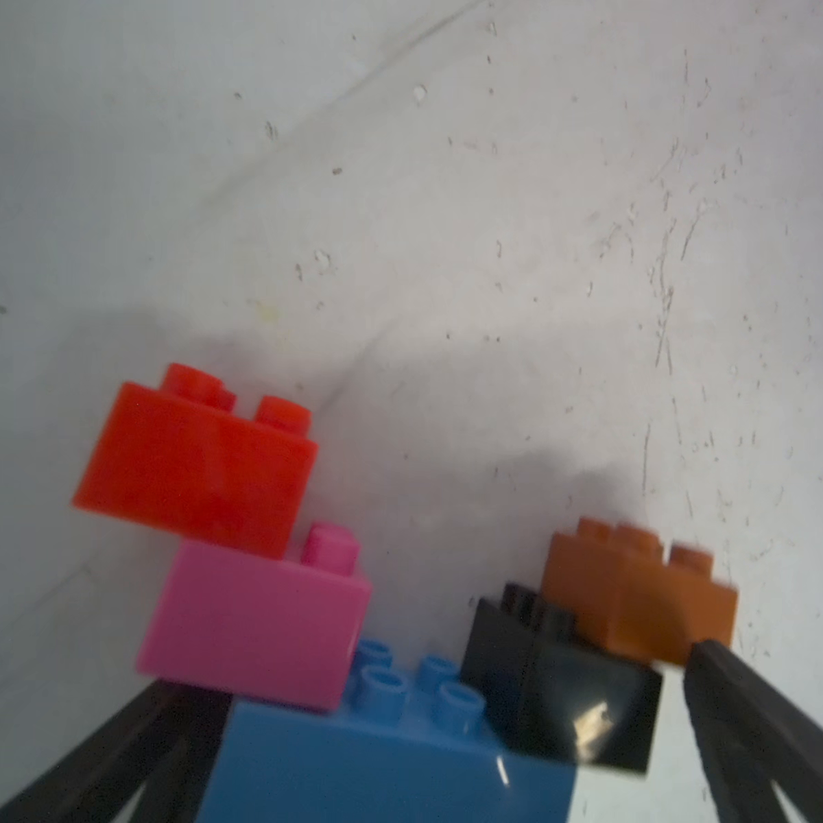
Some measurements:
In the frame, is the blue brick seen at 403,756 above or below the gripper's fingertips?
Below
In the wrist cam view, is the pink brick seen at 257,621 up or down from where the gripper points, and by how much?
Up by 2.1 cm
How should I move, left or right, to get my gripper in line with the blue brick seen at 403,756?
Left
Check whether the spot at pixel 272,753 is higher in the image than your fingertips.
No
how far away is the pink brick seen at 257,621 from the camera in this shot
7.9 cm
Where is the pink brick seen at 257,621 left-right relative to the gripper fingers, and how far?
Left by 3.6 cm
